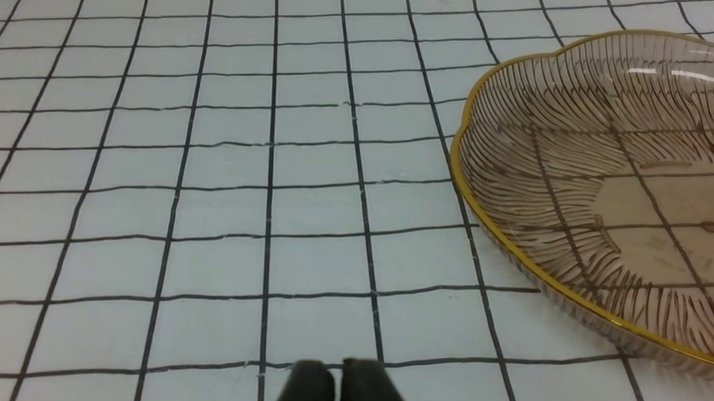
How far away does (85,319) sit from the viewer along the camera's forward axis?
0.31 meters

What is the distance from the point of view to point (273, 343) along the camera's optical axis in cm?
30.4

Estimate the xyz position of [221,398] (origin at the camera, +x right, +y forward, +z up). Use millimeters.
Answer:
(-53, 282, -77)

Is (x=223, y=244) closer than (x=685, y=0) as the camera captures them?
Yes

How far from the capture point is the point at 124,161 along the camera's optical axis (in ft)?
1.32

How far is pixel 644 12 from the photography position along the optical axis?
55.2 centimetres

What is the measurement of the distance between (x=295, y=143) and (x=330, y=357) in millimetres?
157

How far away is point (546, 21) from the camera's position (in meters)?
0.54

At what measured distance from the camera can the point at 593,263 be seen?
342 millimetres

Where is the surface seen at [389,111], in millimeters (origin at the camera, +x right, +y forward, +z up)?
(19, 447, 54)

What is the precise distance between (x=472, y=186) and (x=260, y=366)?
0.14 meters

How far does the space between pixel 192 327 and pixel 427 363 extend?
10.0 centimetres

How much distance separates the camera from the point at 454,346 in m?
0.30

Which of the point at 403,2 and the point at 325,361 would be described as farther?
the point at 403,2

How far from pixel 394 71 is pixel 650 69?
0.15 metres

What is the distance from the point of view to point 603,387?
11.41 inches

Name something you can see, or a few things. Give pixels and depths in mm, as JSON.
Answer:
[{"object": "plate", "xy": [611, 132], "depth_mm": 426}]
